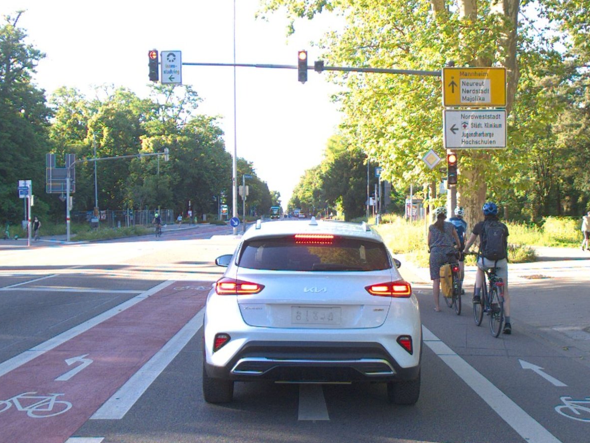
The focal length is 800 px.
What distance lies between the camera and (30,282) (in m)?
18.5

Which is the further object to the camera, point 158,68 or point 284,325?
point 158,68

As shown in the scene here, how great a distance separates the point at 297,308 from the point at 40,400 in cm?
244

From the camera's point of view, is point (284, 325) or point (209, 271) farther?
point (209, 271)

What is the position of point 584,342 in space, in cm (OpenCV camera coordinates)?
(368, 146, 1006)

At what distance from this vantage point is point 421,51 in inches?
1004

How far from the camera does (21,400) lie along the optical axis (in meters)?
6.81

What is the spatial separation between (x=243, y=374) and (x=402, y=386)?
4.48ft

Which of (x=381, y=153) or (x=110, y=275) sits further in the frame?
(x=381, y=153)

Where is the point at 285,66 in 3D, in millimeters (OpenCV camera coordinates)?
(-253, -4163, 22606)

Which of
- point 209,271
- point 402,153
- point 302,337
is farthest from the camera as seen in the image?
point 402,153

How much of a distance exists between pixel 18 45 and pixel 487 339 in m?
58.3

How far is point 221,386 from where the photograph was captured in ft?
20.6

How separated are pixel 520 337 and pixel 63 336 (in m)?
5.94

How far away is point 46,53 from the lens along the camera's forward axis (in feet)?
216

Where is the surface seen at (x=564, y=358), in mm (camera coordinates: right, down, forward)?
(3086, 1493, 9060)

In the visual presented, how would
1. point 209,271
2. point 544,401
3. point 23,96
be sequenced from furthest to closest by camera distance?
point 23,96
point 209,271
point 544,401

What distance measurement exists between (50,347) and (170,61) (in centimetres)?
1435

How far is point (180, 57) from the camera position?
2269cm

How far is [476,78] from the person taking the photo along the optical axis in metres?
22.1

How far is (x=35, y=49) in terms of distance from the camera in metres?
66.1

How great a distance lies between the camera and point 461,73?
72.5 feet

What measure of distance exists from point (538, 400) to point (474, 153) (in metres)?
19.4
